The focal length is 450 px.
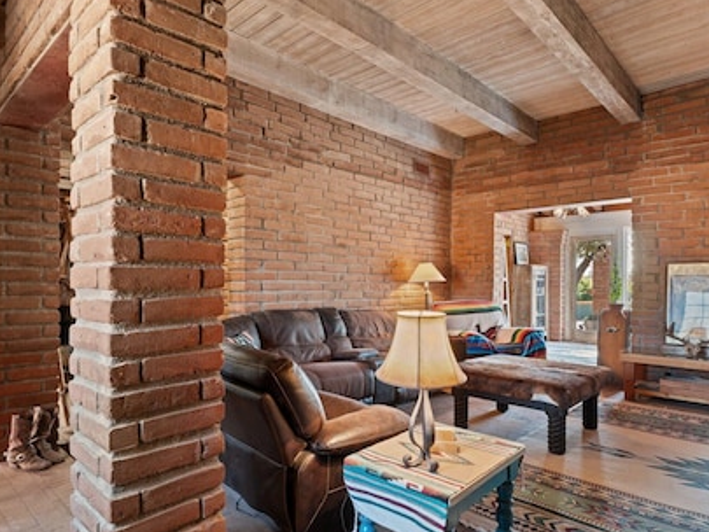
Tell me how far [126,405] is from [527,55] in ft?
13.5

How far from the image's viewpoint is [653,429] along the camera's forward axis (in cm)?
355

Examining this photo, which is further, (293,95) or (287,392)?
(293,95)

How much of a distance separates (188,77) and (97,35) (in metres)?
0.27

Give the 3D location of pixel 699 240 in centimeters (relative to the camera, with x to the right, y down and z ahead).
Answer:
(338, -24, 452)

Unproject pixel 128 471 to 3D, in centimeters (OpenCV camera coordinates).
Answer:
(-64, 59, 124)

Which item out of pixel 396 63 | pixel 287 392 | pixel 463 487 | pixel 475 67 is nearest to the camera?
pixel 463 487

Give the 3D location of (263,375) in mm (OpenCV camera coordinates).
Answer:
(-405, 488, 1972)

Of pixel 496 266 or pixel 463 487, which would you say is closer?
pixel 463 487

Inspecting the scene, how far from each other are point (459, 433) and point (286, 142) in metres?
3.47

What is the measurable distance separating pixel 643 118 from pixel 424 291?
3.10m

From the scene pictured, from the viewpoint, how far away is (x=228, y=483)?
2359mm

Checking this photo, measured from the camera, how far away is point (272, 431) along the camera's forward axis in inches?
76.0

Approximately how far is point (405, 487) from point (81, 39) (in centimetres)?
186

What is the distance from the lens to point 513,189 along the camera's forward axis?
5936 mm

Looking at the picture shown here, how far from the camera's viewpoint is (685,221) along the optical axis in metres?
4.62

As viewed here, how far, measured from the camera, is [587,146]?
5.34 metres

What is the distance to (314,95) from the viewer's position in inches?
172

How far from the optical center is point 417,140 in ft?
18.5

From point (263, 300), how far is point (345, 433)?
8.45 ft

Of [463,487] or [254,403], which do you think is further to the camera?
[254,403]

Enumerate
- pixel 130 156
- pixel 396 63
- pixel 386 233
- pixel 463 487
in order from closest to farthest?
pixel 130 156 → pixel 463 487 → pixel 396 63 → pixel 386 233

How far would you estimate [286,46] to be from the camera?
3.86m
